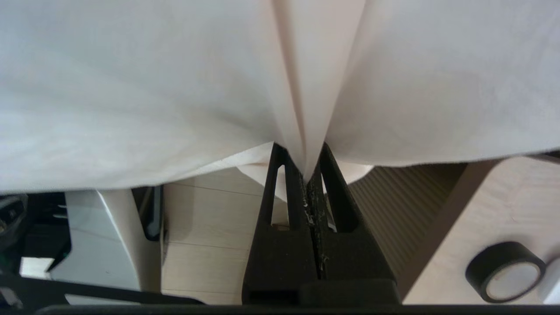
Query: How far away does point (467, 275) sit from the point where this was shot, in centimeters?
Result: 25.6 cm
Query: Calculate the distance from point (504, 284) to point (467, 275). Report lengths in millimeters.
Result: 27 mm
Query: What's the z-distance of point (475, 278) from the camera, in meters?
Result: 0.247 m
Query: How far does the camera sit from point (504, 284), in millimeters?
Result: 240 mm
